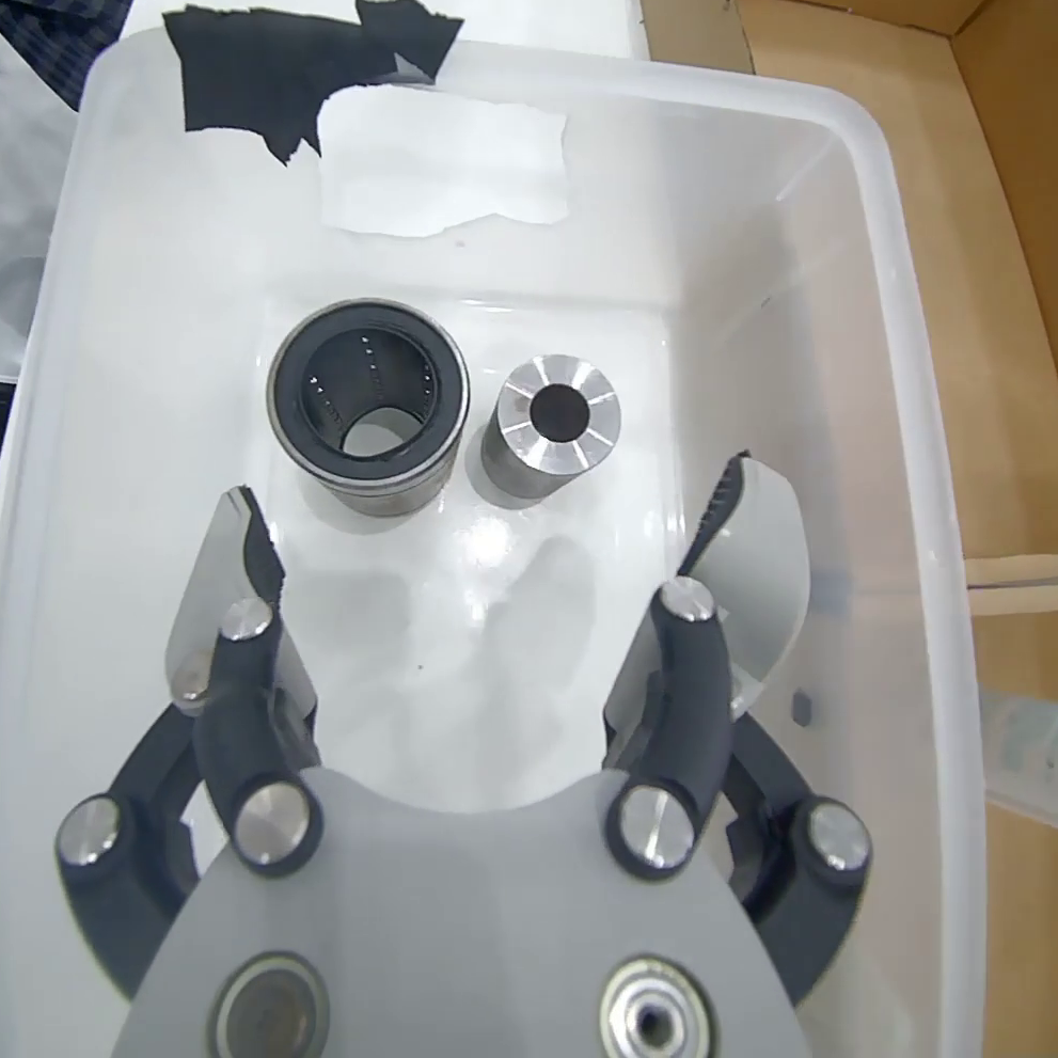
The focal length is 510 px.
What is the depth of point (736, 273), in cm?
17.2
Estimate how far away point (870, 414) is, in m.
0.12
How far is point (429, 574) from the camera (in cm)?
19.1
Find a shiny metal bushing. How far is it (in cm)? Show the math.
Location: (554, 422)
Edges: (495, 405), (608, 453)
Apparent span = sqrt((608 - 495)**2 + (453 - 405)**2) = 123 px
Actual span ~ 3.6 cm
Depth = focal length * actual span / apparent span = 510 * 3.6 / 123 = 14.9 cm
